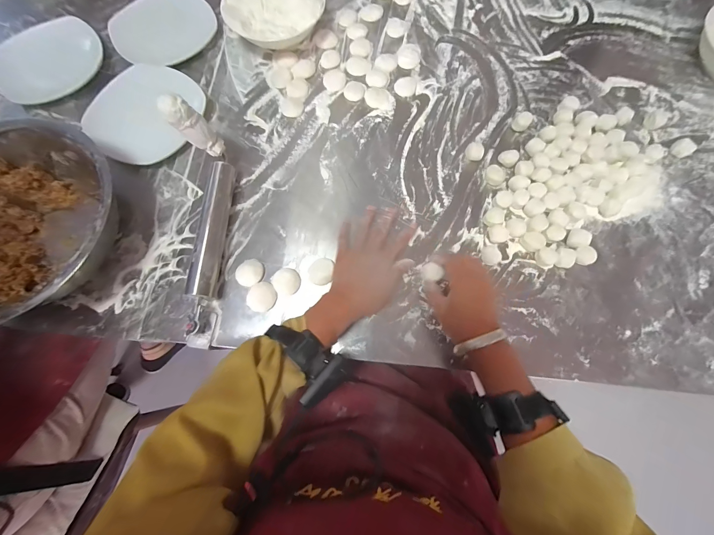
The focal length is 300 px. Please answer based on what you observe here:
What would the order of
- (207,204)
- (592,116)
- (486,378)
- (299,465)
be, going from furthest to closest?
1. (592,116)
2. (207,204)
3. (299,465)
4. (486,378)

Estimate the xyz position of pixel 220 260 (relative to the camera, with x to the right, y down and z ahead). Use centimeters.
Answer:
(-19.3, -0.9, 43.1)

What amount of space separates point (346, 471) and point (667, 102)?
0.749 m

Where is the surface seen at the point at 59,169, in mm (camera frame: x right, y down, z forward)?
(-475, -156, 484)

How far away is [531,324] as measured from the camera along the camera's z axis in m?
0.412

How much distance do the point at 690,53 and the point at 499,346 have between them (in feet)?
2.163

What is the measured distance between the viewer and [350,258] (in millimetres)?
405

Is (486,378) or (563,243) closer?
(486,378)

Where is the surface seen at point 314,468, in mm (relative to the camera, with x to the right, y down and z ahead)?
(-50, 235, 355)

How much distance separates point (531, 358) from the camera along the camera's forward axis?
39.8cm

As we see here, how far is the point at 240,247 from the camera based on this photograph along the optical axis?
17.74 inches

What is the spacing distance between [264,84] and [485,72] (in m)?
0.386

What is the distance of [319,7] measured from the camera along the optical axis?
497 millimetres

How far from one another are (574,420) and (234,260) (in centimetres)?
238.3

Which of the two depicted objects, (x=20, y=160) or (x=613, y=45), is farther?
(x=613, y=45)

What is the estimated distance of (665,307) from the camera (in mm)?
414

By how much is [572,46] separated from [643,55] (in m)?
0.117

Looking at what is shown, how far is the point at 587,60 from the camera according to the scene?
0.532 meters

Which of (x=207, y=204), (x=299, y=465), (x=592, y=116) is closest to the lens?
(x=299, y=465)

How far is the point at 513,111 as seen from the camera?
19.96 inches

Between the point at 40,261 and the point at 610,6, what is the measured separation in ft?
3.495

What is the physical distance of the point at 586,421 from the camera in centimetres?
197.8

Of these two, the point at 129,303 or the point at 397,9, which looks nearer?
the point at 129,303
